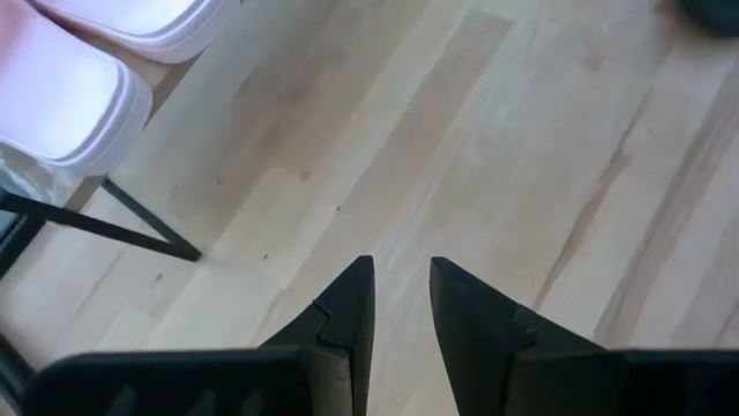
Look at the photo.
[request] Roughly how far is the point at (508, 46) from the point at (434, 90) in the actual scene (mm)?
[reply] about 88 mm
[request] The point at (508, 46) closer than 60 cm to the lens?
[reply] yes
